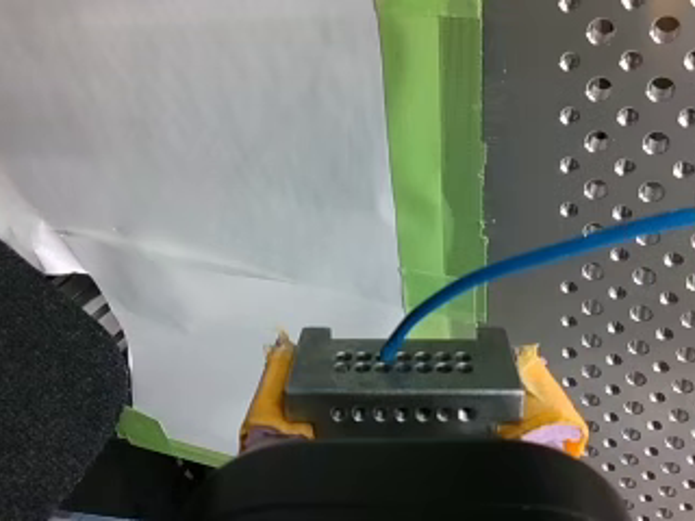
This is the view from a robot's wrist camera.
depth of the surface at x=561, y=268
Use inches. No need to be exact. 11 inches.
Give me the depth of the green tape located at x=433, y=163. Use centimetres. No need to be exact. 28 centimetres.
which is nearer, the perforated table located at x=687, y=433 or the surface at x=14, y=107 The perforated table located at x=687, y=433.
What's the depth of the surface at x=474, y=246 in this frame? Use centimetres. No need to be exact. 29 centimetres.
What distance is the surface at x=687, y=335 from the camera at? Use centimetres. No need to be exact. 27 centimetres.
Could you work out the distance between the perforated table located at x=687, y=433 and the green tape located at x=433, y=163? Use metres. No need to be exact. 0.18 metres.
